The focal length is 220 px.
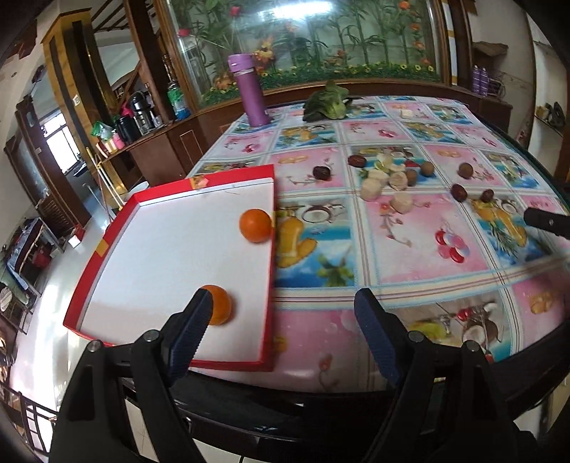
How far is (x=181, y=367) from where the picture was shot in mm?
65

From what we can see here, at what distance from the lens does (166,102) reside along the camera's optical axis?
3.983 ft

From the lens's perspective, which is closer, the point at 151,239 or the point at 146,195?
the point at 151,239

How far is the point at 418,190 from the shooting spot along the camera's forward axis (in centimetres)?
24.3

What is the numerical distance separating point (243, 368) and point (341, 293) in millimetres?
97

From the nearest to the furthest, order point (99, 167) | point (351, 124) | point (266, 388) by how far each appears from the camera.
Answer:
1. point (266, 388)
2. point (351, 124)
3. point (99, 167)

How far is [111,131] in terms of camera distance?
122.7 centimetres

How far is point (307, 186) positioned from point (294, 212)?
0.06m

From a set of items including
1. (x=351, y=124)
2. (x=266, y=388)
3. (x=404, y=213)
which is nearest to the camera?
(x=266, y=388)

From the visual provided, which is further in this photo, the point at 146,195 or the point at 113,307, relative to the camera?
the point at 146,195

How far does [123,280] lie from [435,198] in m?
0.41

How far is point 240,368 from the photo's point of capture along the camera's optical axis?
0.420ft

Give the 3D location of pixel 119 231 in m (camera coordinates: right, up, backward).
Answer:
(-0.263, 0.005, -0.283)

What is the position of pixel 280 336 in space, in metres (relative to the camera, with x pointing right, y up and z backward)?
(-0.002, -0.079, -0.157)

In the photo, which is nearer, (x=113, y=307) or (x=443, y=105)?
(x=113, y=307)

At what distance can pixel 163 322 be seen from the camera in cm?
17.3

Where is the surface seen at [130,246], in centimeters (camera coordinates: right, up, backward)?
(-22.1, -1.8, -26.2)

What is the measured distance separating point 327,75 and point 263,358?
1.50 m

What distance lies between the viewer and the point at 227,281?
198mm

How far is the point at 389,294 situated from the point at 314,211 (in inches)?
5.17

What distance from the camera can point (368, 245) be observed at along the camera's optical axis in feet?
0.67

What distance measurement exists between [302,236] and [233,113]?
4.467 ft

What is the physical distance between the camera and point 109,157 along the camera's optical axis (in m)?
1.34
